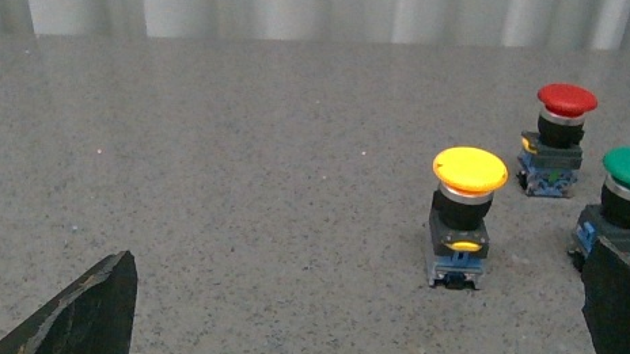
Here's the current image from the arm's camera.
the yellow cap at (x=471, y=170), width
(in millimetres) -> ~38 millimetres.
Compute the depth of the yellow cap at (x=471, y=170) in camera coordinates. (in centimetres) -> ~28.1 centimetres.
